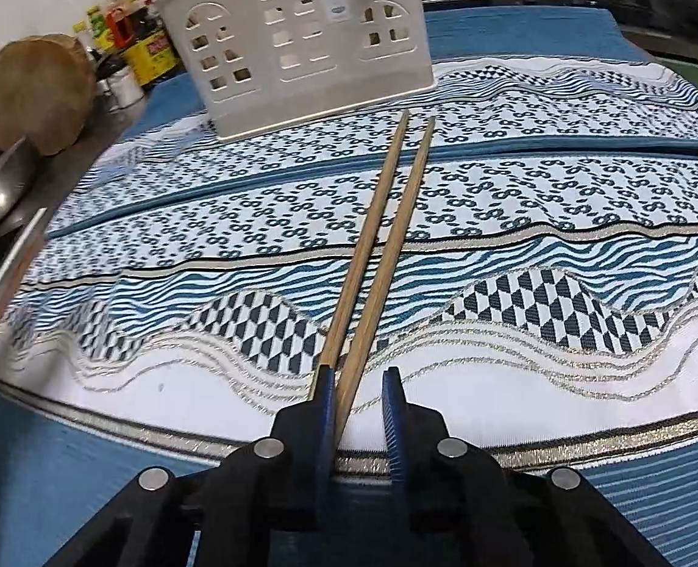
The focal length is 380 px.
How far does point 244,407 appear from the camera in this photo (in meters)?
0.144

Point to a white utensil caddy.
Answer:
(295, 52)

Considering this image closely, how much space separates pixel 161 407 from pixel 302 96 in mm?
239

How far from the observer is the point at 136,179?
0.301 m

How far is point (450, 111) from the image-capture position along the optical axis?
0.238 meters

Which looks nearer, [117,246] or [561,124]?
[561,124]

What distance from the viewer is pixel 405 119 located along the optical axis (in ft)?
0.788

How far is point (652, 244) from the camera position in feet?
0.455

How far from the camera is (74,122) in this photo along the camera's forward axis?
0.577 m

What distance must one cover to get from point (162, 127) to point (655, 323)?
48.2 centimetres

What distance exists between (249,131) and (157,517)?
293mm

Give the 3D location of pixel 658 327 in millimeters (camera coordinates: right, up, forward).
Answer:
(128, -18, 116)

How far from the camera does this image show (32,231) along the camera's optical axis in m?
0.385

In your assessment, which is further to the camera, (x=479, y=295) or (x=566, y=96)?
(x=566, y=96)

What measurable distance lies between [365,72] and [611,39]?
1.065 feet

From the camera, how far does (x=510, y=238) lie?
163 millimetres

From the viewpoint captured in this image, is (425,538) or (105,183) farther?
(105,183)

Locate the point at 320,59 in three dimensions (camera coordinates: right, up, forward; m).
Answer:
(-0.022, 0.166, 0.242)
